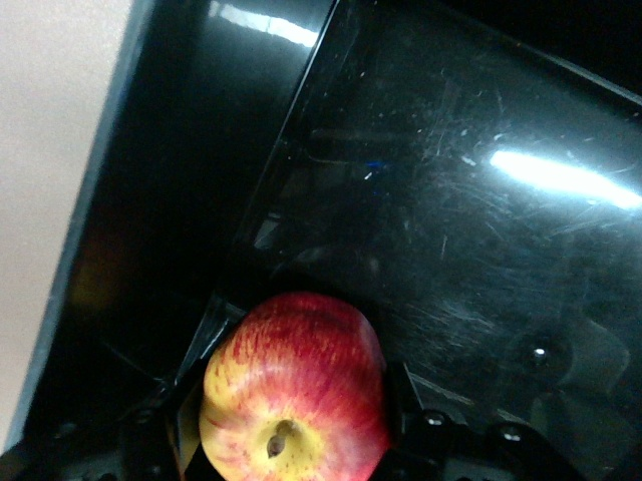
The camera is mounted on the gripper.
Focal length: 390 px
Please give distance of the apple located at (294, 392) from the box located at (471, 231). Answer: 100 mm.
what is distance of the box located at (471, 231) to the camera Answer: 166 mm.
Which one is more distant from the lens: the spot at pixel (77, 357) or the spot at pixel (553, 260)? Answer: The spot at pixel (553, 260).
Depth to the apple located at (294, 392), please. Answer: 122 mm.
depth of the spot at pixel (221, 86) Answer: 108 mm.
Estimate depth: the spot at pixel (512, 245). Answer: 165 mm.
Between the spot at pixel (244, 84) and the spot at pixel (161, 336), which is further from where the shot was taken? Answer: The spot at pixel (161, 336).
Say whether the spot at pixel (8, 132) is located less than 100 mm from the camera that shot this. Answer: No.
